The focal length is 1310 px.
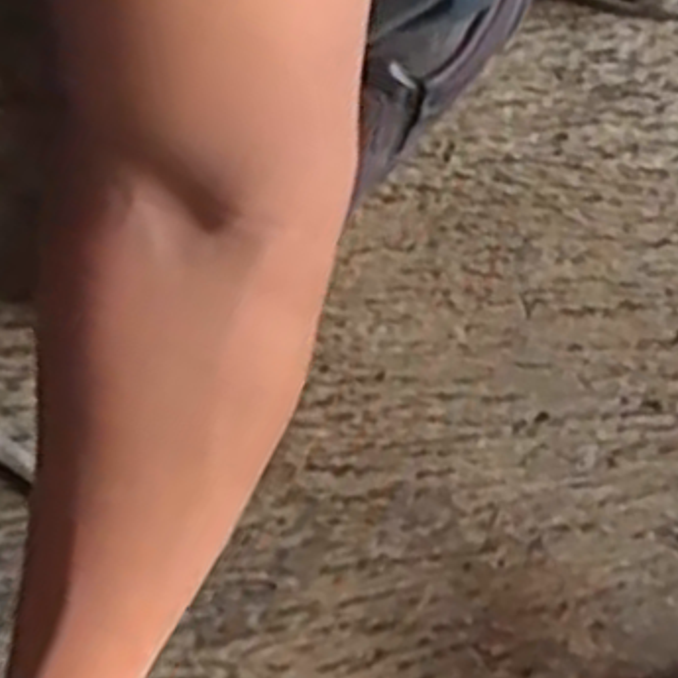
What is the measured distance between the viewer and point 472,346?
24.73 inches

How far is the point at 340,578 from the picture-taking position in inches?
23.87

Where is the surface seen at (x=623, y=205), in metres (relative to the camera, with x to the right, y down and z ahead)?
(0.141, -0.066, 0.640)

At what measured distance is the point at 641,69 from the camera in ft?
2.149

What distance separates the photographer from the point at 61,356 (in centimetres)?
40.8

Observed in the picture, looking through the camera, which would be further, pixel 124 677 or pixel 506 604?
pixel 506 604

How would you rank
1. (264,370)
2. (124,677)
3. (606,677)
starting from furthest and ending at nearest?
(606,677), (124,677), (264,370)

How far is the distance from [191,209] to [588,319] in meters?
0.305

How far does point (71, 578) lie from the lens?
43.5cm

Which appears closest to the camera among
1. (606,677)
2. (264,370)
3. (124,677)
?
(264,370)

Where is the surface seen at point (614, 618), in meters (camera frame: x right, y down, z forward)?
(0.124, 0.125, 0.594)

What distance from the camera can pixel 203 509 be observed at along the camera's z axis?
0.428 metres

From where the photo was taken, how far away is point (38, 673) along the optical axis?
0.457 m

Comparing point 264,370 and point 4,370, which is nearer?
point 264,370

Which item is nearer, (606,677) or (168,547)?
(168,547)

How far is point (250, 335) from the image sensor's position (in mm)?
396

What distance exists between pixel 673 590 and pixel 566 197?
19.4cm

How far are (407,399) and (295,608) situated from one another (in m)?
0.106

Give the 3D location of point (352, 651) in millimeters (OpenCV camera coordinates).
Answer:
(7, 138, 600)

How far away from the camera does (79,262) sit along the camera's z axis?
39.1 centimetres

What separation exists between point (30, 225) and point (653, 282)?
11.93 inches

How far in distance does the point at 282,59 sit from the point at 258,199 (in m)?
0.047

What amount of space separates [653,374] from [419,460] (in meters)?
0.119
